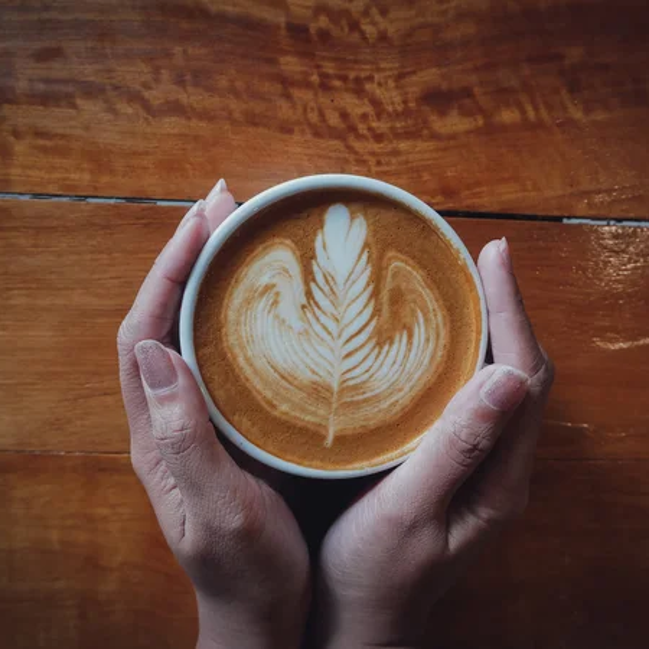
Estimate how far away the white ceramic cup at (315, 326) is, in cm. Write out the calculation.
Edges: (178, 326), (488, 326)
Real size ≈ 10.6 cm
Size in pixels = 488 - 178 = 310 px
Focal length ≈ 660 px
Depth = focal length · real size / size in pixels = 660 · 10.6 / 310 = 22.6 cm
